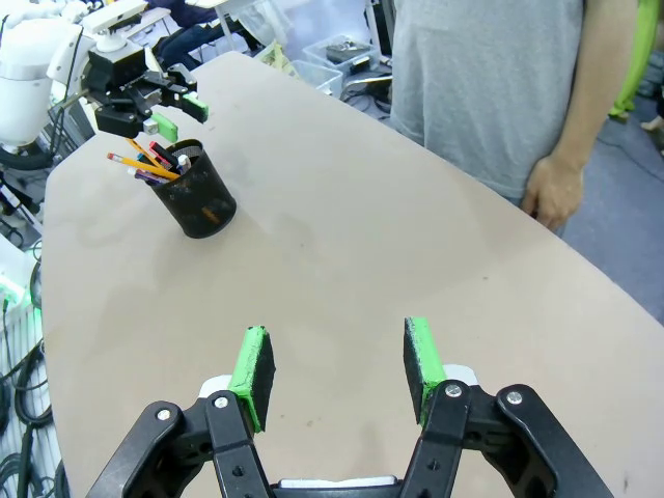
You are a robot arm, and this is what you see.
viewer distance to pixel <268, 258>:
16.2 inches.
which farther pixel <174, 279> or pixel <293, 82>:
Pixel <293, 82>.
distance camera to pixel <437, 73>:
19.7 inches.
